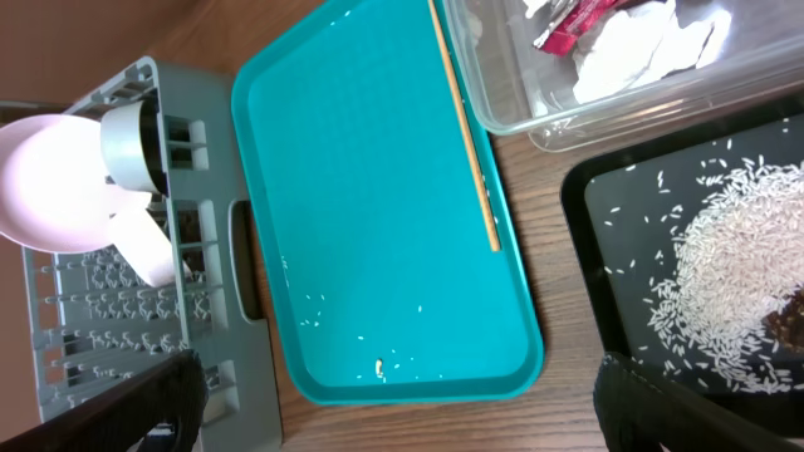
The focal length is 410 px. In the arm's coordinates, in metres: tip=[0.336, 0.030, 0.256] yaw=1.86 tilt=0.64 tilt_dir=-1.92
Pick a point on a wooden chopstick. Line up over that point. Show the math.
Wooden chopstick: pixel (495, 246)
Going straight down, the gripper lands at: (572, 251)
Error right in the picture ≈ -0.061 m
Error up in the picture ≈ 0.001 m
Picture right, in the arm's axes = (cos(yaw), sin(yaw)) = (cos(1.86), sin(1.86)) = (-0.285, 0.958)
Picture up, in the arm's axes = (-sin(yaw), cos(yaw)) = (-0.958, -0.285)
Move = error right * picture right + error up * picture up = -0.061 * (-0.285, 0.958) + 0.001 * (-0.958, -0.285) = (0.016, -0.059) m
Goal = tip + move = (0.336, 0.030) + (0.016, -0.059) = (0.352, -0.029) m
Length of the move = sqrt(0.016^2 + (-0.059)^2) = 0.061 m
Already lined up (within 0.02 m)? 0.061 >= 0.02, so no
